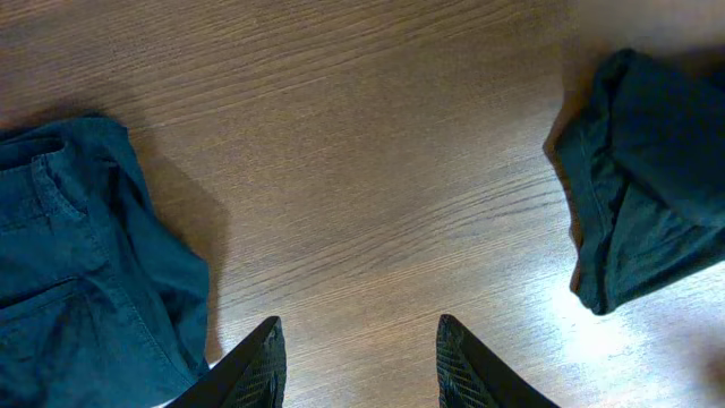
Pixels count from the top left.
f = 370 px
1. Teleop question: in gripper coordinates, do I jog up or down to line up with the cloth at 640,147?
down
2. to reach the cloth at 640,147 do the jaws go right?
yep
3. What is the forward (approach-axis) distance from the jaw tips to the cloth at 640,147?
229 millimeters
